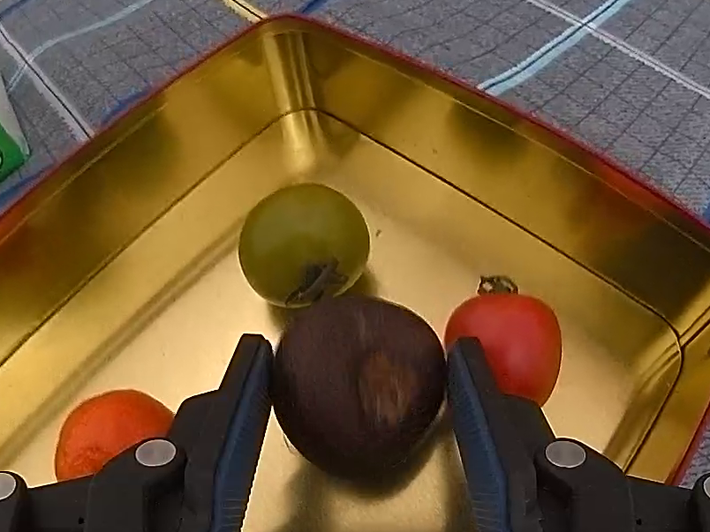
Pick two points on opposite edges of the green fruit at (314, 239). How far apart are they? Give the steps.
Real size: about 3.9 cm
Opposite edges: (240, 266), (366, 221)
Size in pixels = sqrt((366 - 240)^2 + (266 - 221)^2) = 134 px
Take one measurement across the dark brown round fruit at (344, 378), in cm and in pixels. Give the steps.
Real size: about 3.6 cm
Opposite edges: (278, 344), (432, 425)
Size in pixels = sqrt((432 - 278)^2 + (425 - 344)^2) = 174 px
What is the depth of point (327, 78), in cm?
19.1
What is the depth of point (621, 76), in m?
0.221
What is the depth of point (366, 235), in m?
0.154
